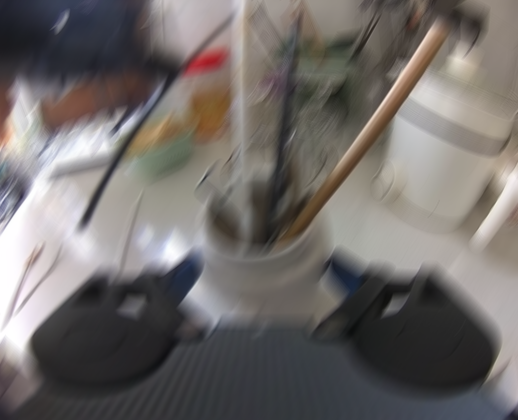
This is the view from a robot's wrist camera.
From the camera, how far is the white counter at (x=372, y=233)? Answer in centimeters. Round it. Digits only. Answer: 27
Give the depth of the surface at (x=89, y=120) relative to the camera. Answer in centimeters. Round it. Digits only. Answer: 45
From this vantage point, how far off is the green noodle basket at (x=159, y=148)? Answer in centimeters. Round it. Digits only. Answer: 33
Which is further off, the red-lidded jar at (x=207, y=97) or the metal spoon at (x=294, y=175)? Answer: red-lidded jar
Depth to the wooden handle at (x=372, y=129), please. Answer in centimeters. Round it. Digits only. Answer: 8
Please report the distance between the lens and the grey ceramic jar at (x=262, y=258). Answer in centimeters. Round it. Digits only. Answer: 10
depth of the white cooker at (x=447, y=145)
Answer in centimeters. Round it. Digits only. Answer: 19
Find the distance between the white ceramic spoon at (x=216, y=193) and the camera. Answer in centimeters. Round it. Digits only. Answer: 12
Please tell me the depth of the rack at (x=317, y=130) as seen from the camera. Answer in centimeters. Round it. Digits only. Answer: 35
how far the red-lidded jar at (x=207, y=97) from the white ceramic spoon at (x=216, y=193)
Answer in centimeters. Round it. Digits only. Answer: 38
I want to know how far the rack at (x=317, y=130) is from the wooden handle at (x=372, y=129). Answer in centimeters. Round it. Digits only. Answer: 28
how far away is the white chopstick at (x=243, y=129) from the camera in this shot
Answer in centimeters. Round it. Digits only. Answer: 13
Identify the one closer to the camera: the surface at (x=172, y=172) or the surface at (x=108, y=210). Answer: surface at (x=108, y=210)
